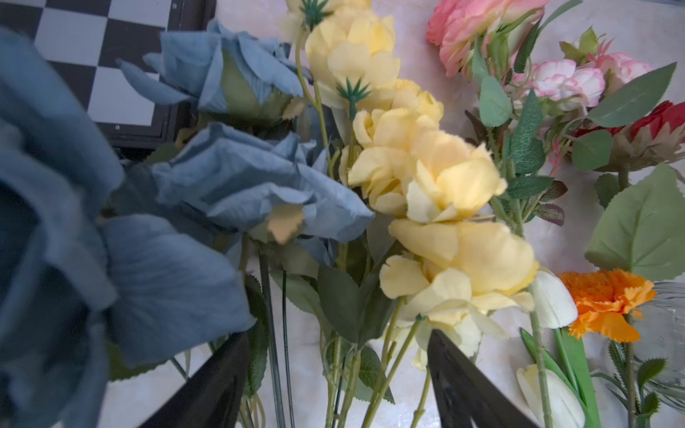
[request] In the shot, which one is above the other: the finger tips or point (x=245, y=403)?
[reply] the finger tips
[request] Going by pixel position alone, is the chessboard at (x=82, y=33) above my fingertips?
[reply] yes
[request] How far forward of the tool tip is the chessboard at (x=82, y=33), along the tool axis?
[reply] 12.6 centimetres
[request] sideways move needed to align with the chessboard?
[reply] 16.8 centimetres to the left
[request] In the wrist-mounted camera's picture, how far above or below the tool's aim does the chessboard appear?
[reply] 11.3 centimetres up
